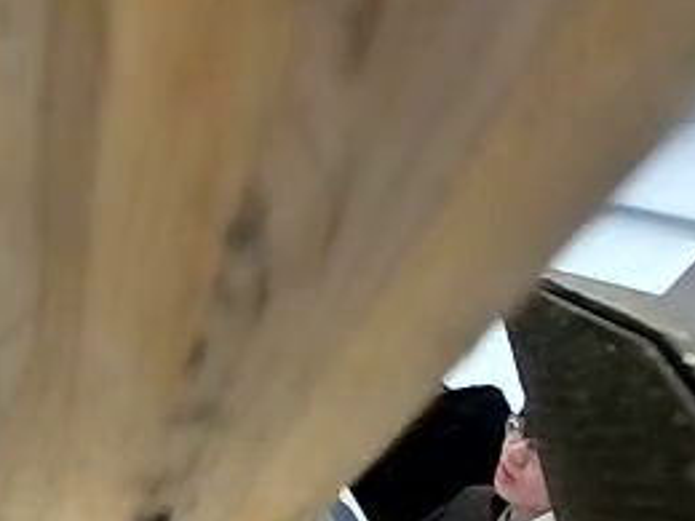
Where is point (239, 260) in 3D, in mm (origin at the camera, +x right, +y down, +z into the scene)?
(-10, 0, 71)

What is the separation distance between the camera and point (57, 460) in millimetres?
94

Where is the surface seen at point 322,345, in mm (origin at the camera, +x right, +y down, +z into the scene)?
(-3, 9, 82)

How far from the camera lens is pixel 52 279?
74 millimetres

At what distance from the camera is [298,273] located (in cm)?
7.3

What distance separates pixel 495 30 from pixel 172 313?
0.038 metres

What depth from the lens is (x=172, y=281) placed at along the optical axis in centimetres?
7.2

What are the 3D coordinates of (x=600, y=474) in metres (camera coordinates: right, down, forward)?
(0.023, 0.020, 0.080)

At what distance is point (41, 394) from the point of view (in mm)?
87

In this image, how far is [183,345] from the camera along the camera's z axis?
7.8 cm

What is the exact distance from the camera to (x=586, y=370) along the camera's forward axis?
0.082m

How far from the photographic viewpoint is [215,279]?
7.2cm

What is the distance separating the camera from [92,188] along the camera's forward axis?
6.7 cm
